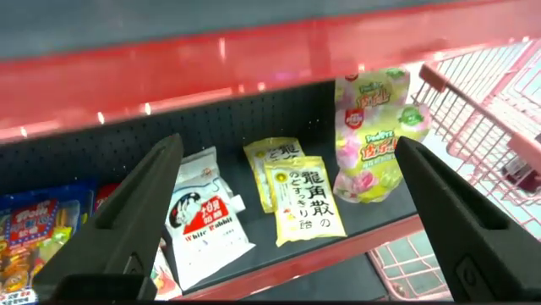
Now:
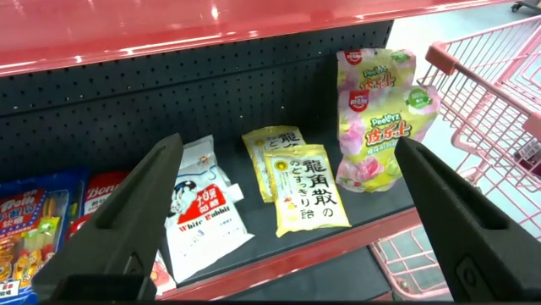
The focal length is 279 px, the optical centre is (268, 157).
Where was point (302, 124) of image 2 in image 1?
[301, 136]
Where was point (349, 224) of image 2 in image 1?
[345, 234]
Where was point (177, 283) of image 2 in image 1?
[182, 290]
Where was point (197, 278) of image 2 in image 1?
[202, 285]
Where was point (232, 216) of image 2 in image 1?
[234, 226]
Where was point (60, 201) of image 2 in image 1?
[71, 211]
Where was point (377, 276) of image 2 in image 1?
[374, 281]
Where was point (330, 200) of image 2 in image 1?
[327, 211]
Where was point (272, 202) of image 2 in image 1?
[272, 213]
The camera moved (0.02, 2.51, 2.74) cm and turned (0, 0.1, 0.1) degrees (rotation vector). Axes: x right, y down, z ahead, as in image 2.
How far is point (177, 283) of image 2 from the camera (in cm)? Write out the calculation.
In image 1: (182, 290)
Lens distortion: small
Corrected for the turn = (182, 290) rotated by (0, -0.1, -0.1) degrees = (182, 290)
Parallax in y = 290 − 283 = 7 px, too small to triangulate
Estimated depth ≈ 43.4 cm
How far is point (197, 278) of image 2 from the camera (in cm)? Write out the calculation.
In image 1: (202, 285)
Lens distortion: small
Corrected for the turn = (202, 285) rotated by (0, -0.1, -0.1) degrees = (202, 285)
Parallax in y = 285 − 278 = 7 px, too small to triangulate
Estimated depth ≈ 44.0 cm
